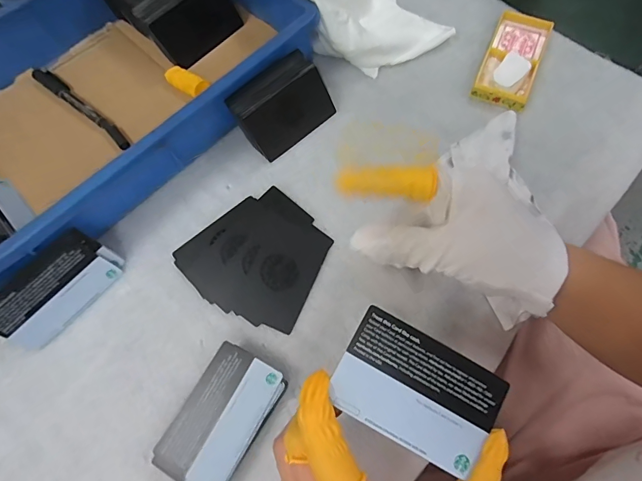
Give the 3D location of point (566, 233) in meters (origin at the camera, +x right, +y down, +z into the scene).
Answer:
(0.220, -0.007, 0.331)

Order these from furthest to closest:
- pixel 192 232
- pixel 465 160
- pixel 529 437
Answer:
pixel 529 437, pixel 192 232, pixel 465 160

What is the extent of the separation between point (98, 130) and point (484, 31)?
1.313 feet

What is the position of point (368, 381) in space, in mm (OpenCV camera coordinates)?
(26, 72, 207)

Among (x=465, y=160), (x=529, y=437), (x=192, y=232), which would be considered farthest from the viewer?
(x=529, y=437)

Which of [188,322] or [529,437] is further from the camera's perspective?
[529,437]

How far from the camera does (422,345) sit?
20.8 centimetres

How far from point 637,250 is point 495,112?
3.180ft

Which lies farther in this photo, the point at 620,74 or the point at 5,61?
the point at 5,61

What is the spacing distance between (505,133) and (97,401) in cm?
39.8

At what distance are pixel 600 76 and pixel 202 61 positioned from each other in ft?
1.317

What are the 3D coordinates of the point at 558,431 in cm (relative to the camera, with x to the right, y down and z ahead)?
(24.6, 19.6, 39.8)

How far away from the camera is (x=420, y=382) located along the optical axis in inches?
8.12

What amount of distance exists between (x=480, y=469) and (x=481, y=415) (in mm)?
24

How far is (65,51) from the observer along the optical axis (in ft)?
1.451

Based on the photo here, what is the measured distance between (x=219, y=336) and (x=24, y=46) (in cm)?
36.2

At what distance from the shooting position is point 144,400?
1.073ft

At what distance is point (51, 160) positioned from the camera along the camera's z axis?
387mm

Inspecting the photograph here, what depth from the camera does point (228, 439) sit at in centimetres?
29.1

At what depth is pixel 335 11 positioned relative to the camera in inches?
14.05

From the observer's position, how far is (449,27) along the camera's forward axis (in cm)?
38.8

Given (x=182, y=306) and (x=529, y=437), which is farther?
(x=529, y=437)

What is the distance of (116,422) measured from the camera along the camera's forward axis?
326 mm
